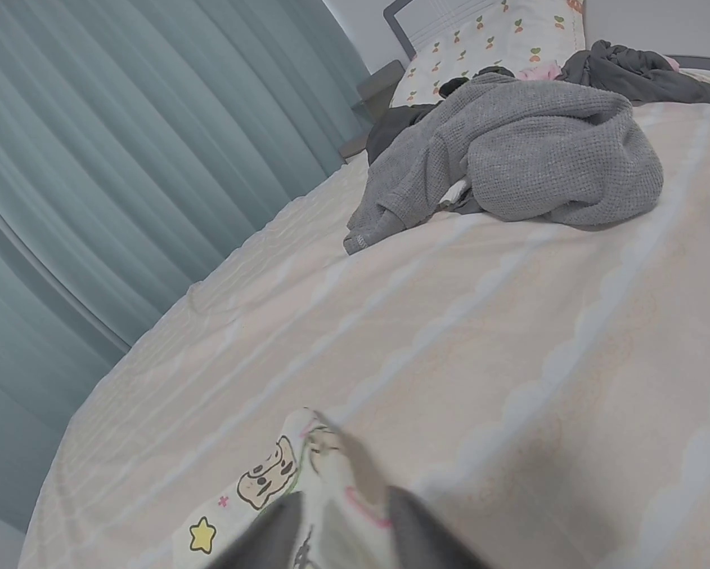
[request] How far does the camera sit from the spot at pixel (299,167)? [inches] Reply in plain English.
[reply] The estimated depth of the spot at pixel (299,167) from the camera is 51.0 in.
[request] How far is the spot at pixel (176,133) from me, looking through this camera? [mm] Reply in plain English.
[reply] The camera sees the spot at pixel (176,133) at a depth of 1003 mm.
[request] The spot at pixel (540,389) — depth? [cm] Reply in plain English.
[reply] The range from the camera to the spot at pixel (540,389) is 11.7 cm.
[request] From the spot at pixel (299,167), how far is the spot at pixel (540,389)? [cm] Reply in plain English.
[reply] The straight-line distance between the spot at pixel (299,167) and the spot at pixel (540,389) is 135.4 cm.
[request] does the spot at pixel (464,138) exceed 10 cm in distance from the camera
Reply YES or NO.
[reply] YES.
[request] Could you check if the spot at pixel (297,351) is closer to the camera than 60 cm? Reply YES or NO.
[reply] YES.
